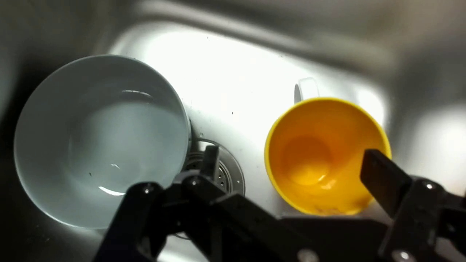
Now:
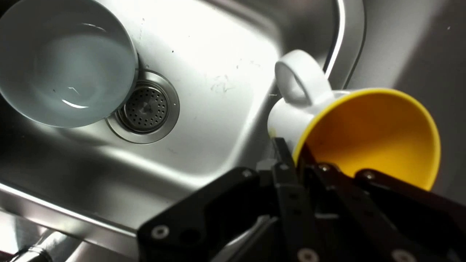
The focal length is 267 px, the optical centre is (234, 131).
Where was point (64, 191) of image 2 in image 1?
out of view
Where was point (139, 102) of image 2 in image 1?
hidden
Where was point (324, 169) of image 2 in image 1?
on the gripper
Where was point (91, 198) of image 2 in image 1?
out of view
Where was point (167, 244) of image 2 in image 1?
on the gripper
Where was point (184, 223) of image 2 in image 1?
on the gripper
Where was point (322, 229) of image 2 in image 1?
on the gripper
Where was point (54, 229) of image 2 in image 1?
out of view
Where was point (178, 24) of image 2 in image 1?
[237, 80]
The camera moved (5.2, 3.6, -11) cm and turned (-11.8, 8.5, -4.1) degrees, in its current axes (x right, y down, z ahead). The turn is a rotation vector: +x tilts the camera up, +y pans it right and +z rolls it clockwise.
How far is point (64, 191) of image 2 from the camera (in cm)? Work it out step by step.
In image 1: out of view, so can't triangulate
Estimated depth ~ 32.8 cm
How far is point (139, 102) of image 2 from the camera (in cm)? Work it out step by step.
In image 1: hidden, so can't triangulate
Estimated depth ~ 43.3 cm
